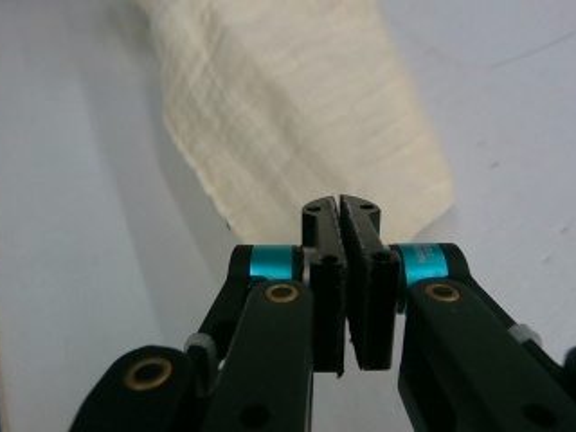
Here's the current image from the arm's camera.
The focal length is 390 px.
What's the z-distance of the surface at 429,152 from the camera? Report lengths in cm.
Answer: 19 centimetres.
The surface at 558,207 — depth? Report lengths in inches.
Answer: 7 inches.
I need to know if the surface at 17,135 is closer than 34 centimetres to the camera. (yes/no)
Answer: Yes.
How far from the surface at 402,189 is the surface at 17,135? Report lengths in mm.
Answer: 202 millimetres.
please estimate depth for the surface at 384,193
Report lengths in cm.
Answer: 18 centimetres.
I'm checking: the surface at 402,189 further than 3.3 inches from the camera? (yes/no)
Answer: Yes.
